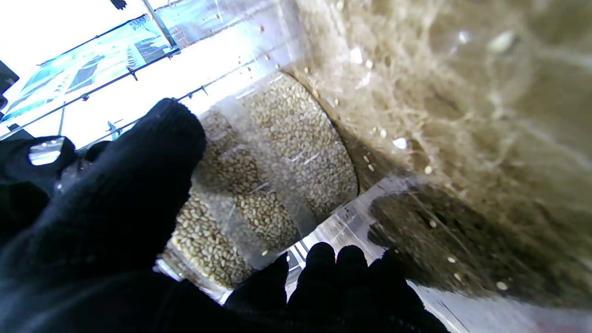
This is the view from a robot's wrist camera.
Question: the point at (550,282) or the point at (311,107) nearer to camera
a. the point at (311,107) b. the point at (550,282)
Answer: b. the point at (550,282)

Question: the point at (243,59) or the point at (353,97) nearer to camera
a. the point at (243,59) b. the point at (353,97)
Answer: b. the point at (353,97)

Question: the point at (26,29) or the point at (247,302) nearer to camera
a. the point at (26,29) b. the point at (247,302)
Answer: b. the point at (247,302)

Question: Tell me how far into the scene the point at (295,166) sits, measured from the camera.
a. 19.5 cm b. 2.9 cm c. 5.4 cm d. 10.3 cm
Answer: d. 10.3 cm

